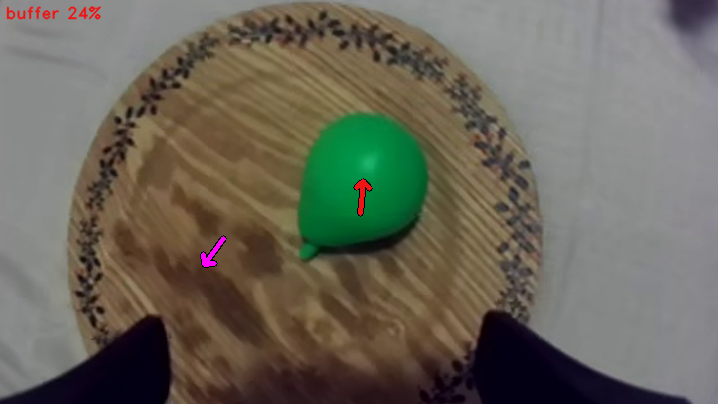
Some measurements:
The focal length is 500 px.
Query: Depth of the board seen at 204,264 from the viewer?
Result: 331mm
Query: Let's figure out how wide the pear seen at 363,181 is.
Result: 70mm
